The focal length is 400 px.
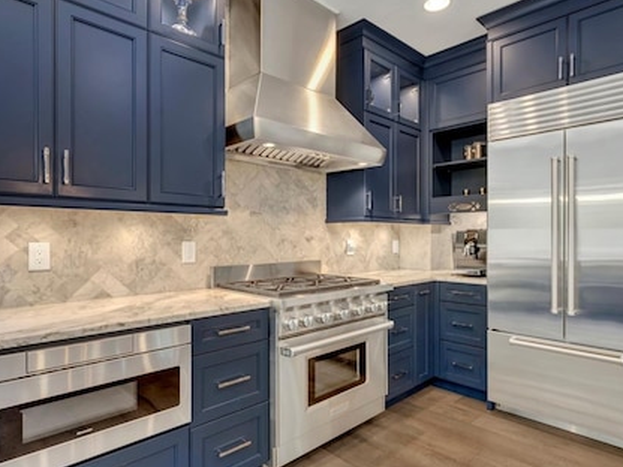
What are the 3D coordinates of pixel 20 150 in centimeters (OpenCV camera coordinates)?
(-119, -34, 168)

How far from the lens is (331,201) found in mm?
3405

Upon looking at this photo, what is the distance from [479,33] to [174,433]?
3.45m

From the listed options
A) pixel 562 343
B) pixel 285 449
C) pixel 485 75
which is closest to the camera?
pixel 285 449

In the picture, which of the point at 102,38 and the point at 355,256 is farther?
the point at 355,256

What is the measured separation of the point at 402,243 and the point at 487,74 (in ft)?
5.86

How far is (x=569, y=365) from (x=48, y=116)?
10.6 feet

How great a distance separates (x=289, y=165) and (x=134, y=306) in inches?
60.4

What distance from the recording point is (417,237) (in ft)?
13.3

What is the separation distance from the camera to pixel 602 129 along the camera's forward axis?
2.40 m

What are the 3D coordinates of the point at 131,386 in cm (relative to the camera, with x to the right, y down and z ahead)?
(-75, 64, 169)

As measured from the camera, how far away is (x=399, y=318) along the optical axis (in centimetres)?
302

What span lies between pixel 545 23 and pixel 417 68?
1.13 meters

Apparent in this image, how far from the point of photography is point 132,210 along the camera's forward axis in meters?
1.98

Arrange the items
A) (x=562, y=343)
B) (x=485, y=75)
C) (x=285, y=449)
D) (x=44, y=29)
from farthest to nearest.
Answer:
(x=485, y=75), (x=562, y=343), (x=285, y=449), (x=44, y=29)

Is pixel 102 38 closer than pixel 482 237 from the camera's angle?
Yes

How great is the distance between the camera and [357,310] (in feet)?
8.44

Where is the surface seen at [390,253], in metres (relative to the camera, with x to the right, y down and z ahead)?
(0.81, 0.21, 4.01)

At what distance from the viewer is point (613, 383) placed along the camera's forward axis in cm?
235

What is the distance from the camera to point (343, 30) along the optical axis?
3.19 metres

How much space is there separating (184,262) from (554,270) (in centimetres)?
241

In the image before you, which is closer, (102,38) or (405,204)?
(102,38)

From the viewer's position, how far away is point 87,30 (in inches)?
72.7
